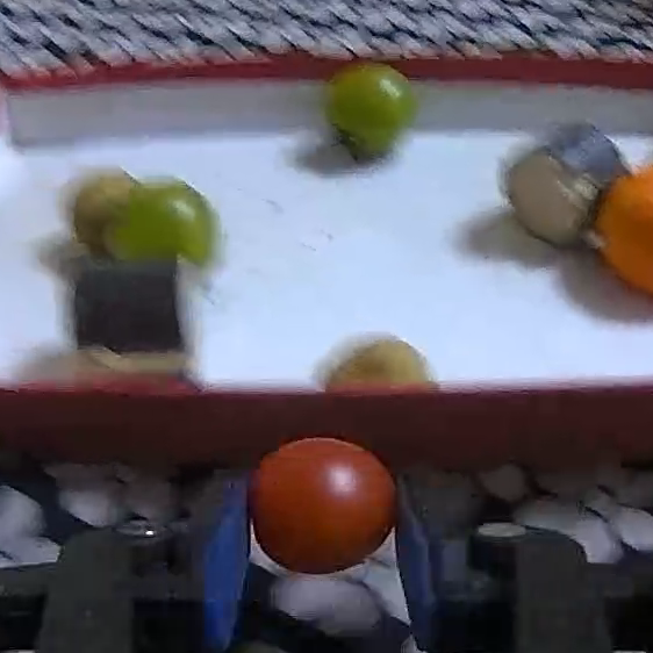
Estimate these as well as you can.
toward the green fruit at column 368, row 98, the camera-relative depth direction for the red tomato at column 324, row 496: farther
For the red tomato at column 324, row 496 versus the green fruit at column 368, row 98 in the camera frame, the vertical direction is down.
